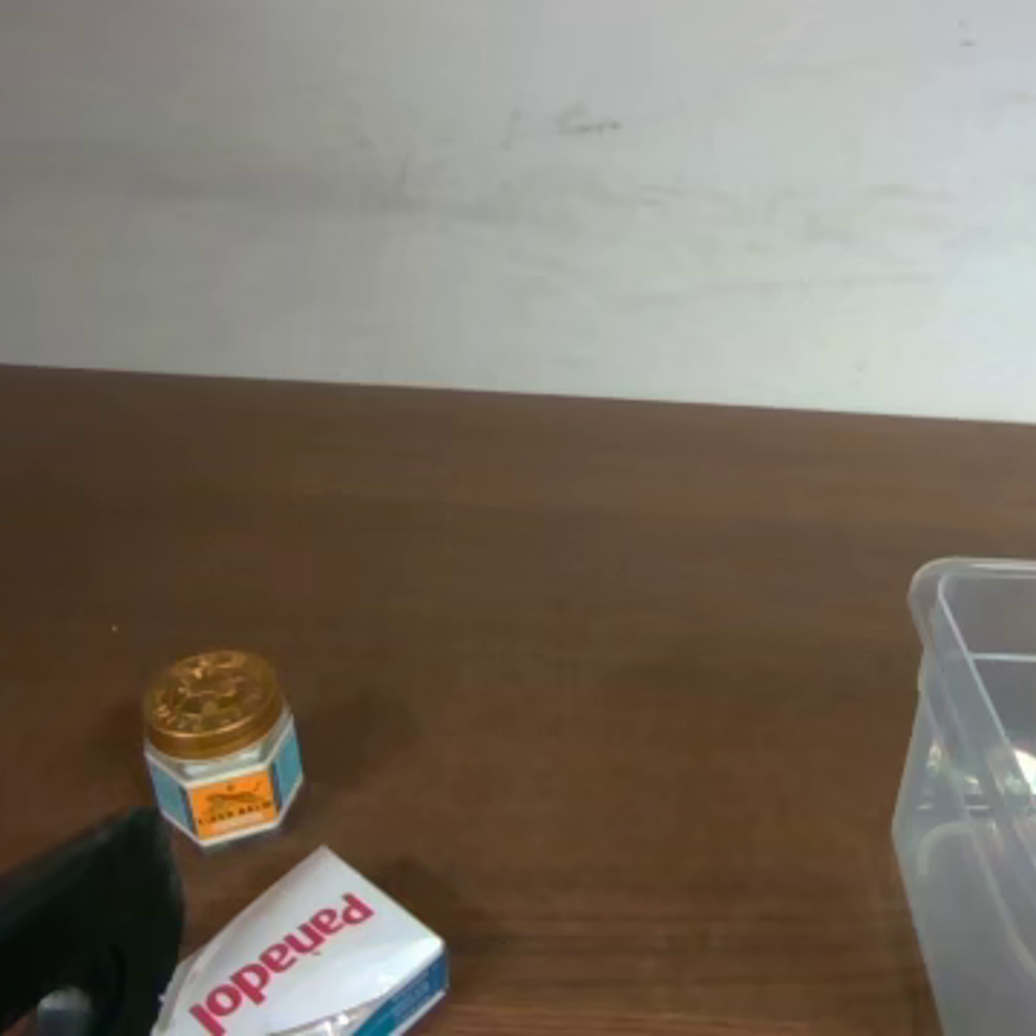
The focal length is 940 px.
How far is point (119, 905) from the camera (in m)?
0.084
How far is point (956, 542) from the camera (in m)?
0.495
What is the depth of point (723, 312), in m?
0.605
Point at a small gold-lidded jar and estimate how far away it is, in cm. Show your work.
Location: (225, 752)
Opposite edges: (201, 655), (241, 835)
Span in pixels = sqrt((241 - 201)**2 + (835 - 655)**2) = 184 px
Real span ~ 5.7 cm
Depth = focal length * real span / span in pixels = 940 * 5.7 / 184 = 29.1 cm
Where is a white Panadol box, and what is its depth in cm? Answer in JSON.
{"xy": [306, 951], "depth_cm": 22.9}
